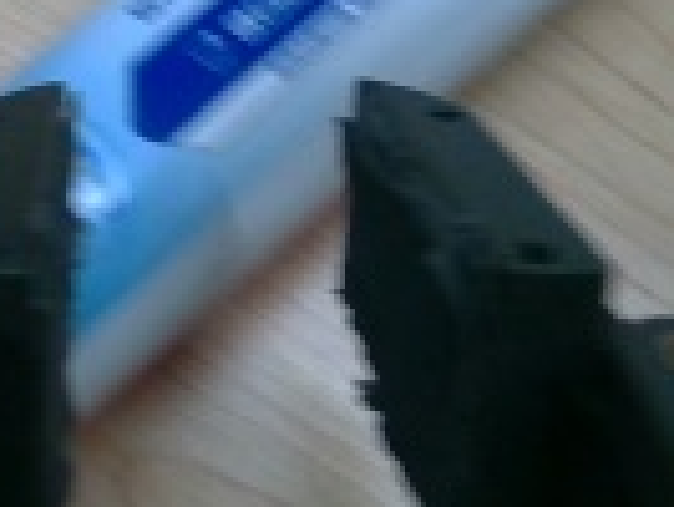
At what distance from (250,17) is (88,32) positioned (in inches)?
0.80

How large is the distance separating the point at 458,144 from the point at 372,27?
0.048 meters

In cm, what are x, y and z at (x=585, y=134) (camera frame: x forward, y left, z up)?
(16.3, -3.4, 1.7)

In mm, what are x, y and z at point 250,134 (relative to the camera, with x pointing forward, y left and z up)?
(130, 10, 14)

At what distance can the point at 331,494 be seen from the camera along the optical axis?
14.4 cm

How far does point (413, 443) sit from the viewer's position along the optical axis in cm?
9.0

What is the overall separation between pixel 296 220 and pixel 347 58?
0.070 ft

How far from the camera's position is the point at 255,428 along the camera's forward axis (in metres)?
0.146

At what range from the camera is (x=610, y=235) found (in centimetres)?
15.8

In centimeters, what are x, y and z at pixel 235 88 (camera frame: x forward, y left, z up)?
(13.0, 1.2, 2.0)

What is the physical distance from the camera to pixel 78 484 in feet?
0.468

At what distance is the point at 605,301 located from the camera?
0.080 m

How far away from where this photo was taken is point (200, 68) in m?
0.129

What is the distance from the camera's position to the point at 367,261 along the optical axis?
0.097m

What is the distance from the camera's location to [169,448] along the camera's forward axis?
5.70 inches
